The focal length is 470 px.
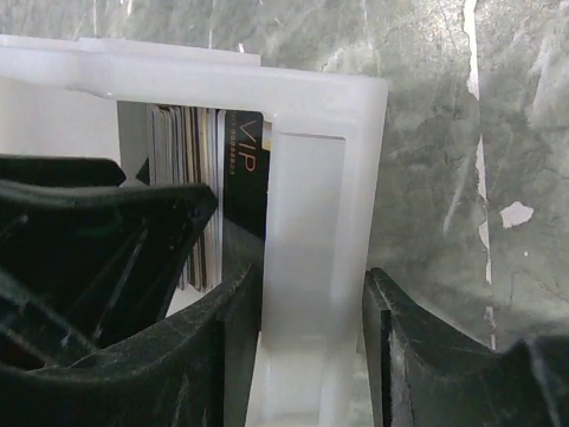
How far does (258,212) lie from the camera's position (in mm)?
177

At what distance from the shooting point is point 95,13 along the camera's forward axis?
0.292 m

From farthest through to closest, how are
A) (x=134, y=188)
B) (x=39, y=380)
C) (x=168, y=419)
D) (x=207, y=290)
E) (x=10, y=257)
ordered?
(x=207, y=290)
(x=134, y=188)
(x=10, y=257)
(x=168, y=419)
(x=39, y=380)

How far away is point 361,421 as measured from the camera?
0.582ft

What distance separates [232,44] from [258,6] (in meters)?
0.021

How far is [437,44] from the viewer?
0.428ft

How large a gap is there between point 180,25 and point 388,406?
19.7 centimetres

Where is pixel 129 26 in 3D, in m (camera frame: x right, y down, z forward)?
(-0.084, -0.102, 0.263)

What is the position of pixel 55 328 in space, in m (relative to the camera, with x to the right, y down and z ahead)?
(-0.065, 0.033, 0.137)

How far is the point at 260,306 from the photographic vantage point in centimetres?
14.4

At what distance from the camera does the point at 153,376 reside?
0.220 feet

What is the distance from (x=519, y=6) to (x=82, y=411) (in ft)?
0.410

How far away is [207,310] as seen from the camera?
108 mm

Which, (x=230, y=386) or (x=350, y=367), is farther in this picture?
(x=350, y=367)

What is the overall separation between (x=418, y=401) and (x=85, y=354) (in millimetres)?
113

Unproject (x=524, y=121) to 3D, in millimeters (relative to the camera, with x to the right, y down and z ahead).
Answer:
(62, -24, 115)

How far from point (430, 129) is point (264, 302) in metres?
0.071

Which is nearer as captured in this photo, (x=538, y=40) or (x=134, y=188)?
(x=538, y=40)

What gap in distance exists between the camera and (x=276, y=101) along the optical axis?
119 millimetres

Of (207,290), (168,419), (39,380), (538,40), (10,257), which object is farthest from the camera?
(207,290)

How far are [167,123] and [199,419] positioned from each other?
0.496 ft

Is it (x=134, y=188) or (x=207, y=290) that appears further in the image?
(x=207, y=290)

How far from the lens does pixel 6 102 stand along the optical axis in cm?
21.5
